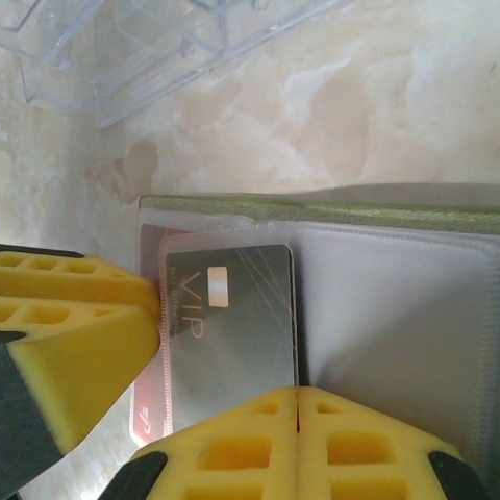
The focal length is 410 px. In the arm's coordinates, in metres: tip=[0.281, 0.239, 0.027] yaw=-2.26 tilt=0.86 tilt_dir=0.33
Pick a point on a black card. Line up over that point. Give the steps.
Black card: pixel (228, 318)
Spot straight below the gripper: (344, 388)
Offset right in the picture ≈ -0.041 m
Offset up in the picture ≈ 0.014 m
Picture right, in the arm's axes = (cos(yaw), sin(yaw)) = (cos(-2.26), sin(-2.26)) = (-0.636, -0.772)
Picture up, in the arm's axes = (-sin(yaw), cos(yaw)) = (0.772, -0.636)
Move = offset right × picture right + offset up × picture up = -0.041 × (-0.636, -0.772) + 0.014 × (0.772, -0.636) = (0.037, 0.023) m
Target = tip + move = (0.281, 0.239) + (0.037, 0.023) = (0.318, 0.262) m
Length of the move = √(0.037² + 0.023²) = 0.044 m
Lined up before moving (within 0.02 m)? 0.044 ≥ 0.02, so no
